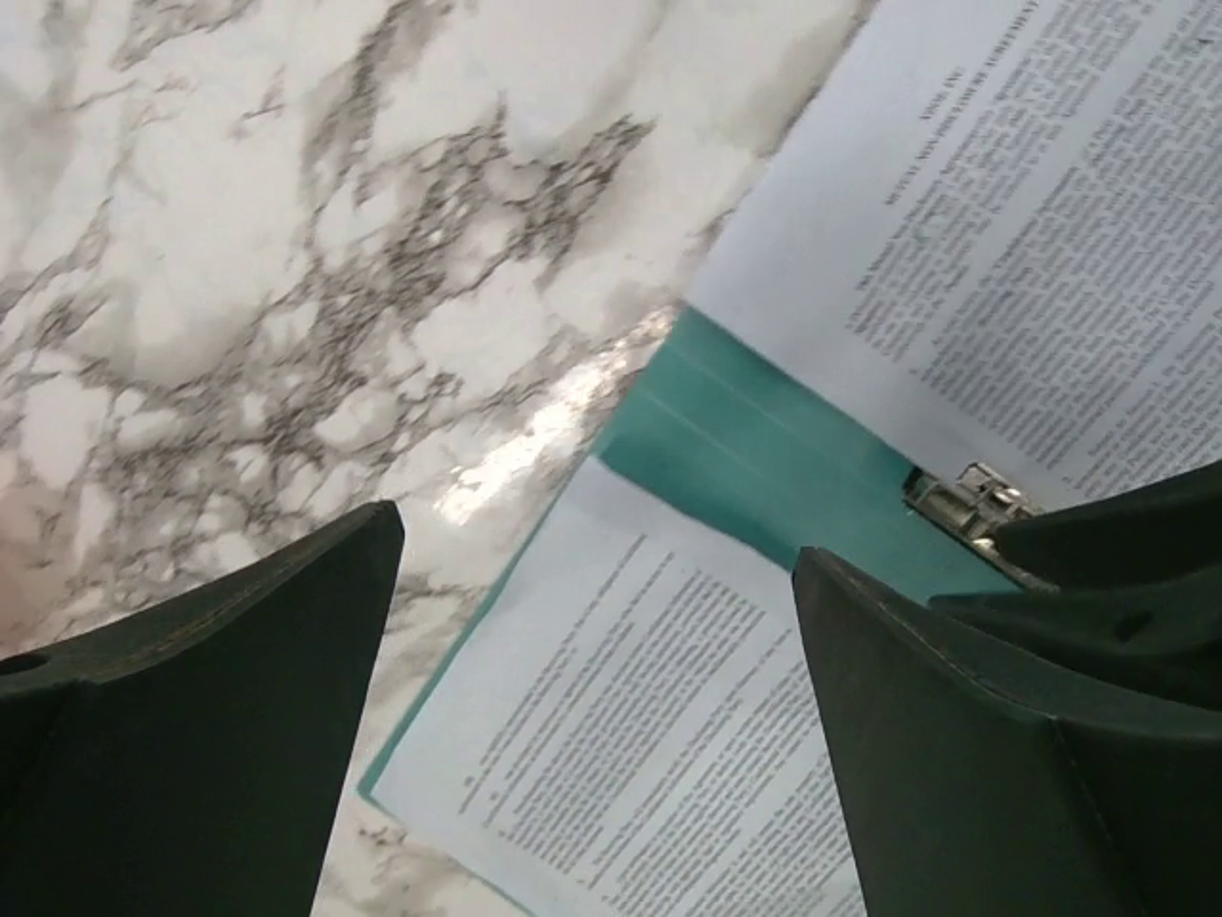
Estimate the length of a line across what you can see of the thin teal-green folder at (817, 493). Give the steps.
Physical span ≈ 6.2 cm
Edges: (772, 561), (862, 428)
Apparent span = sqrt((862 - 772)^2 + (561 - 428)^2) = 161 px
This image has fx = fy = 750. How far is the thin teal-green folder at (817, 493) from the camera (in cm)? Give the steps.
Distance = focal length * physical span / apparent span = 750 * 6.2 / 161 = 28.9 cm
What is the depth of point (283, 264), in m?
0.30
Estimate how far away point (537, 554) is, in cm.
31.0
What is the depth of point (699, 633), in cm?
30.6
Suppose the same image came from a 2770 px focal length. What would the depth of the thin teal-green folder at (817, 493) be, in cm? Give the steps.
Distance = focal length * physical span / apparent span = 2770 * 6.2 / 161 = 106.7 cm
